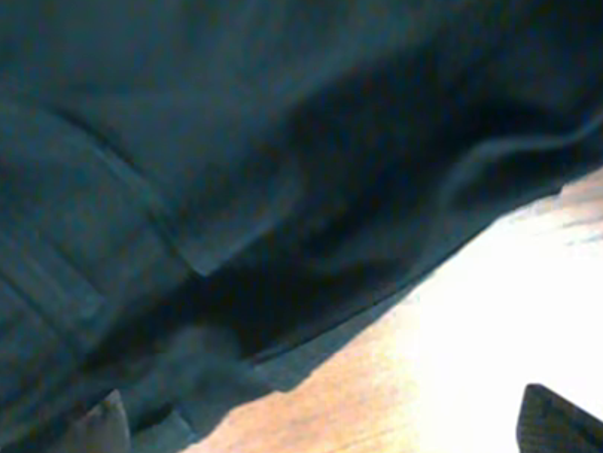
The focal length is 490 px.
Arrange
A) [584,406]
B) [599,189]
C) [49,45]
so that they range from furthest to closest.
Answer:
[584,406], [599,189], [49,45]

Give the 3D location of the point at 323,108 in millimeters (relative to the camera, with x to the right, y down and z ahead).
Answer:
(10, -50, 205)

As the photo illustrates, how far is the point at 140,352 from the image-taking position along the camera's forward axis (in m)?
0.202

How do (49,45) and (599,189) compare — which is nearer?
(49,45)

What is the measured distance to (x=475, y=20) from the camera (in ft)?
0.666

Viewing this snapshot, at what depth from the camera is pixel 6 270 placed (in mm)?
203

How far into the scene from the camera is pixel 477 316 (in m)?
0.239

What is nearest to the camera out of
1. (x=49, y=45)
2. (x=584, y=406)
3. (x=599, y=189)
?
(x=49, y=45)

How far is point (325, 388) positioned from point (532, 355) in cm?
11.2

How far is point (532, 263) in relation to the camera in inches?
9.34

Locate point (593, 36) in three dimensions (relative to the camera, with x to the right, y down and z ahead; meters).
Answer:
(0.120, -0.078, 0.193)

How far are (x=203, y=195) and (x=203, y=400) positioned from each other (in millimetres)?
85

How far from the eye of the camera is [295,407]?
0.236 m

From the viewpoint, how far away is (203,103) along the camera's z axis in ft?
0.656

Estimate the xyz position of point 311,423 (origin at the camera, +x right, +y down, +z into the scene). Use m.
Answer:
(0.005, 0.099, 0.239)

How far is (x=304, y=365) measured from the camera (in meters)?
0.209

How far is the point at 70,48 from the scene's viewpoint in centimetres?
19.0

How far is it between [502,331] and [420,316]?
47 mm

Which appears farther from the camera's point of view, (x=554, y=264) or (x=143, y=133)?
(x=554, y=264)

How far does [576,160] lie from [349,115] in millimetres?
97

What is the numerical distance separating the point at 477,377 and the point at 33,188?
0.741 feet

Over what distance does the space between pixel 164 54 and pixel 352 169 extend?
88mm

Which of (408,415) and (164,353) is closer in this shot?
(164,353)
